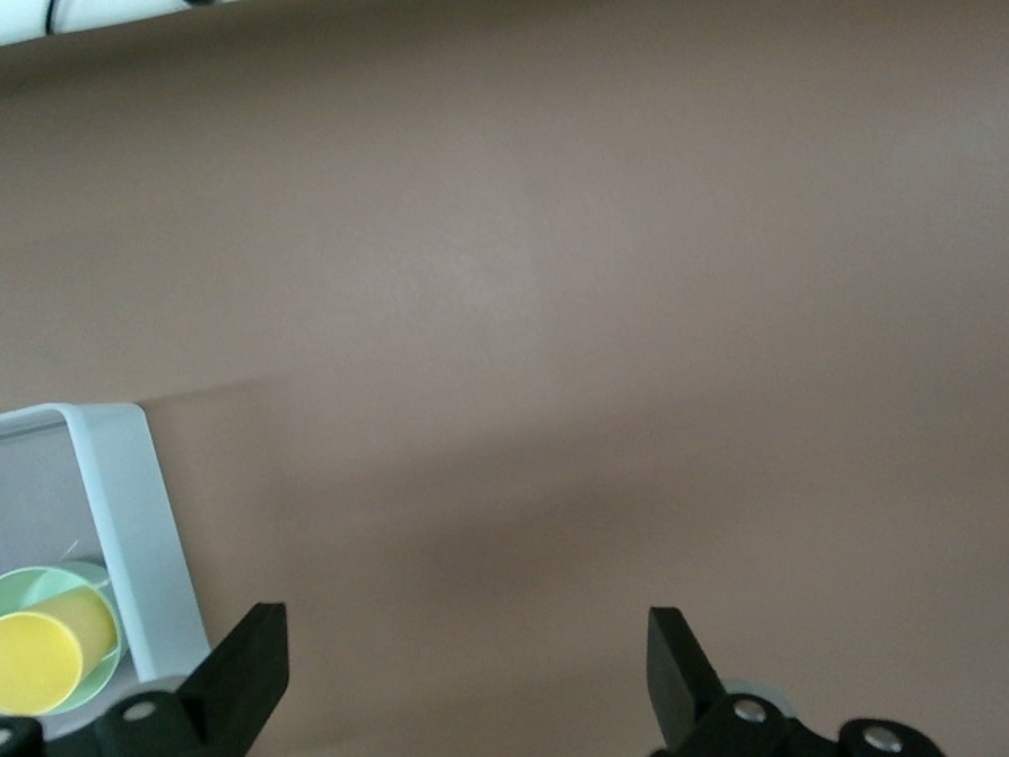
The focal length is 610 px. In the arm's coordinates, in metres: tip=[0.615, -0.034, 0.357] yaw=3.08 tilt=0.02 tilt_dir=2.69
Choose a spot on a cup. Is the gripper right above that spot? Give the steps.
Cup: at (38, 661)
Spot straight below the gripper: (488, 416)
Offset right in the picture ≈ -0.309 m
Offset up in the picture ≈ -0.143 m
Picture right, in the arm's axes = (cos(yaw), sin(yaw)) = (cos(3.08), sin(3.08)) = (-0.998, 0.062)
Picture up, in the arm's axes = (-sin(yaw), cos(yaw)) = (-0.062, -0.998)
Move = offset right × picture right + offset up × picture up = -0.309 × (-0.998, 0.062) + (-0.143) × (-0.062, -0.998) = (0.317, 0.124) m
Goal = tip + move = (0.615, -0.034) + (0.317, 0.124) = (0.932, 0.090) m
Distance to move = √(0.317² + 0.124²) = 0.340 m
Lined up (within 0.02 m)? 0.340 ≥ 0.02, so no
